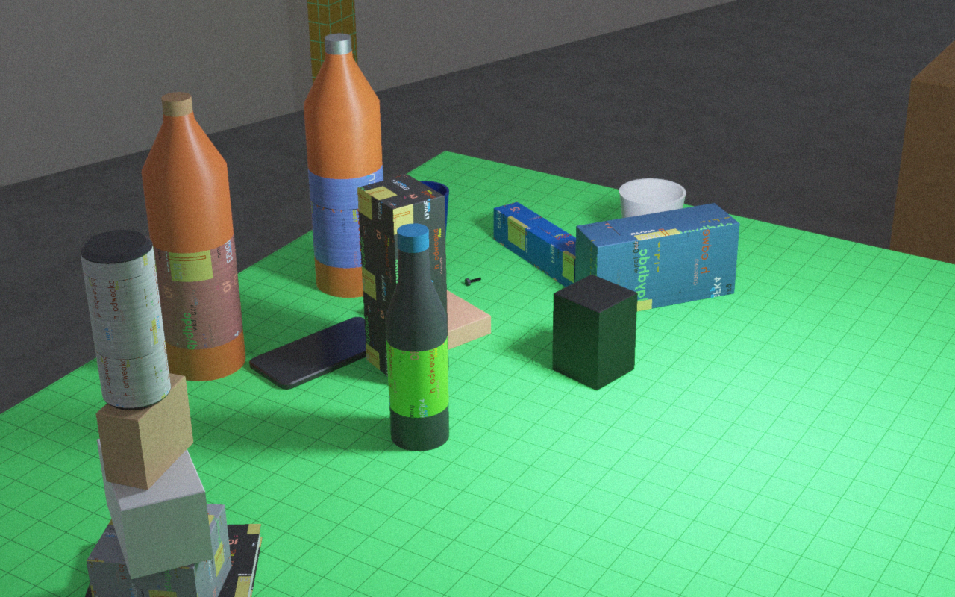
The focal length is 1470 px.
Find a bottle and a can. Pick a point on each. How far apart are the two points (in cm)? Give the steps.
Bottle: at (340, 164), depth ~ 169.1 cm
Can: at (126, 319), depth ~ 110.0 cm
Gap in the image plane ~ 20.0 cm
Depth gap = 169.1 - 110.0 = 59.1 cm
Distance = sqrt(gap in the image plane**2 + depth gap**2) = sqrt(20.0**2 + 59.1**2) = 62.4 cm
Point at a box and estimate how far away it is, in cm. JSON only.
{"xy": [161, 520], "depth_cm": 115.2}
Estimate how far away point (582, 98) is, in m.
4.685
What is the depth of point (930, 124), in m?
3.231
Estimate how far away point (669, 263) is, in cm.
171.5
